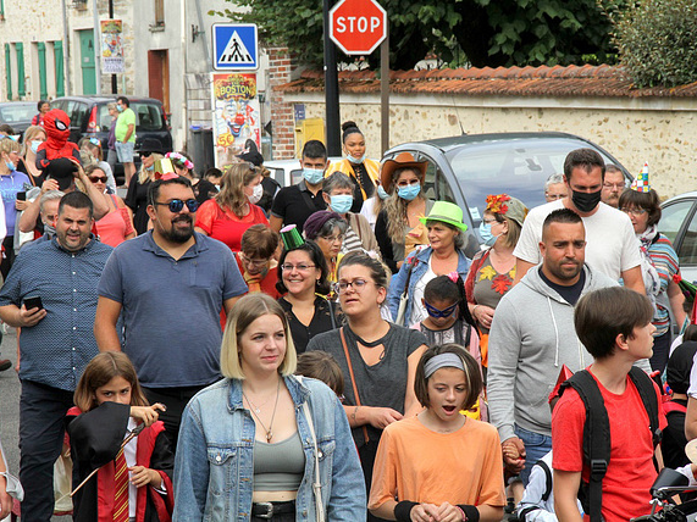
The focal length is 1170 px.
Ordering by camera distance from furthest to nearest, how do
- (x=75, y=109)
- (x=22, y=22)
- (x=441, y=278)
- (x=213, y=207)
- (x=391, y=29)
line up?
(x=22, y=22) → (x=75, y=109) → (x=391, y=29) → (x=213, y=207) → (x=441, y=278)

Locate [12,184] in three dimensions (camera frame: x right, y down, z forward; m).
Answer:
(-3.88, -0.88, 13.56)

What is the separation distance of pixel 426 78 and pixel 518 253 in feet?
44.6

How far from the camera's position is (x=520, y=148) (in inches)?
412

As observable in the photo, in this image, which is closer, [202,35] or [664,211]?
[664,211]

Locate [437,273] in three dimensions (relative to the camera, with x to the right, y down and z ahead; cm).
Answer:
(58, 8, 757)

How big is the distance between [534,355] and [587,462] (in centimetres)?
143

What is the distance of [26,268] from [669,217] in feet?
18.7

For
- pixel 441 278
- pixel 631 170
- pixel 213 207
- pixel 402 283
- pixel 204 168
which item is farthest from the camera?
pixel 204 168

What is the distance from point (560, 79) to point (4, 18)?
140 feet

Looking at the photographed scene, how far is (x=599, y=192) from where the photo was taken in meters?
6.53

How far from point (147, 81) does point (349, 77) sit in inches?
817

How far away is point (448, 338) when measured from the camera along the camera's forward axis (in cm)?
647

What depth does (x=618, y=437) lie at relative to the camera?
13.9 feet

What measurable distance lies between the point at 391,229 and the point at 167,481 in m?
4.05

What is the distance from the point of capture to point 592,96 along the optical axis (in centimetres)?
1574

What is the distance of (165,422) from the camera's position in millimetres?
6127

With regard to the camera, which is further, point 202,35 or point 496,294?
point 202,35

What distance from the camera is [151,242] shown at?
6.27m

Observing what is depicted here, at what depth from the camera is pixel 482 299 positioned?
735cm

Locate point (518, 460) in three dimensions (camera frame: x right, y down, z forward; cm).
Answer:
(79, 93, 544)

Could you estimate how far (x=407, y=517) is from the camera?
4876mm

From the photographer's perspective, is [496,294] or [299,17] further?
[299,17]
